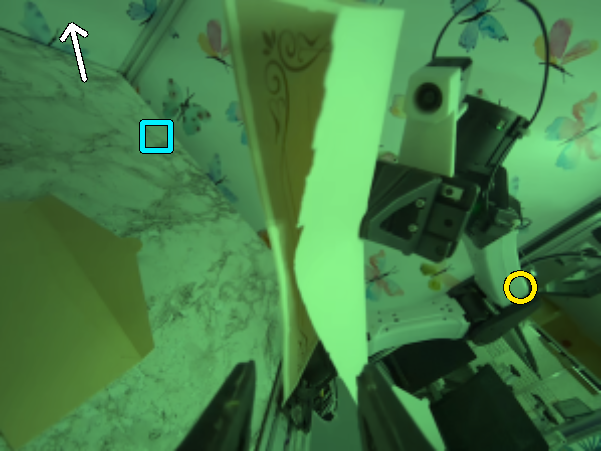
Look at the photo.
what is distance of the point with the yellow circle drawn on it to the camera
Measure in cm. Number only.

35.2

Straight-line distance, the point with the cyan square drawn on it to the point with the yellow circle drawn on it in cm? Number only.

76.7

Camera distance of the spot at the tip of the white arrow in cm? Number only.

52.0

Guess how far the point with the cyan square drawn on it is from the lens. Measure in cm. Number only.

62.1

